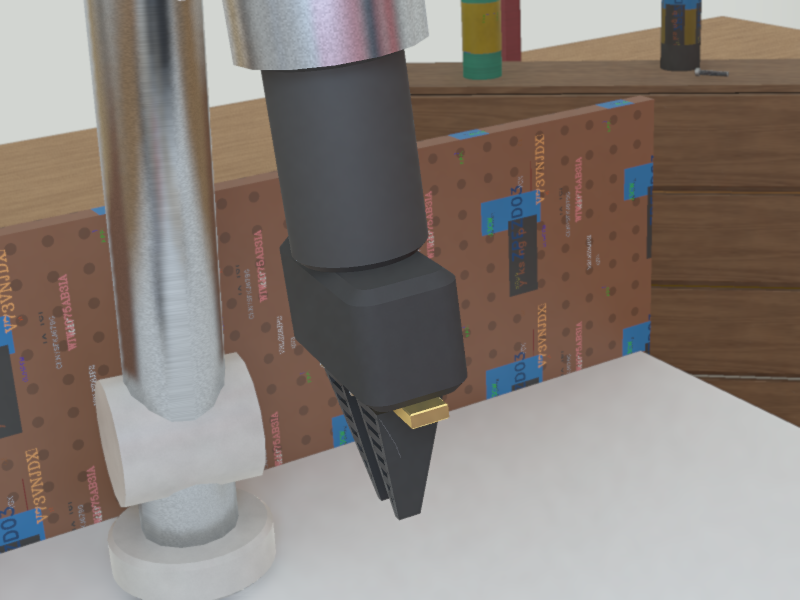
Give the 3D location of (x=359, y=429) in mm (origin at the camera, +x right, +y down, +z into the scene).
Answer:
(-16, 53, 568)

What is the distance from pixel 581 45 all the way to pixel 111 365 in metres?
5.231

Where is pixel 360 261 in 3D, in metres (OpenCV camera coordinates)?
(-0.014, -0.014, 0.510)

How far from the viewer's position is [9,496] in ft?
3.538

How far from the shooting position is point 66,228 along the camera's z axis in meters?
1.039

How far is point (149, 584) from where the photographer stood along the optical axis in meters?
1.003

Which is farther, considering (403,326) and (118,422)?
(118,422)

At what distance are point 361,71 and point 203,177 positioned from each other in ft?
1.419

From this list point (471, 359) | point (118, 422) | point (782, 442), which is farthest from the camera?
point (471, 359)

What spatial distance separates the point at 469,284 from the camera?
125.3 cm

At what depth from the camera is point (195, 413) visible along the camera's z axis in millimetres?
977

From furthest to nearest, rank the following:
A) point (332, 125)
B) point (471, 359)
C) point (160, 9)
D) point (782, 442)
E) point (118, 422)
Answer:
point (471, 359), point (782, 442), point (118, 422), point (160, 9), point (332, 125)

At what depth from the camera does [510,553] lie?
105.2 cm

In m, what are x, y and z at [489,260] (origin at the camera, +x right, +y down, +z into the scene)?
(0.081, -0.036, 1.257)

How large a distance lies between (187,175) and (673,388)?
593 millimetres

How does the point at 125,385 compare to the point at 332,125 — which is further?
the point at 125,385

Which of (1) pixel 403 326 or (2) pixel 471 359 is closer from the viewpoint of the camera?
(1) pixel 403 326

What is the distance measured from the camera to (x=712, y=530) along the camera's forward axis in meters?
1.069

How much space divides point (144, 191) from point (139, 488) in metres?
0.221

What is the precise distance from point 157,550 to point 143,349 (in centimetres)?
16.3

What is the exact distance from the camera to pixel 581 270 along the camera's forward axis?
131.8 centimetres

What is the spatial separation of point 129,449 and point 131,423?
18 mm

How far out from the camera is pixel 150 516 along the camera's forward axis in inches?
40.06
